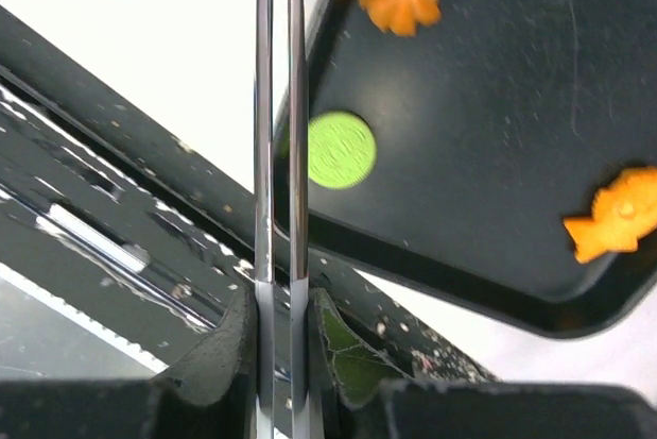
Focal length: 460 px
What forward advance puts the fingertips level with the black tray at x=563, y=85 in centimetres? Digits only. Answer: 14.0
depth of the green disc
Use centimetres. Digits only. Answer: 26.2
Should the TCP slide left or right to align with the black tray? Answer: right
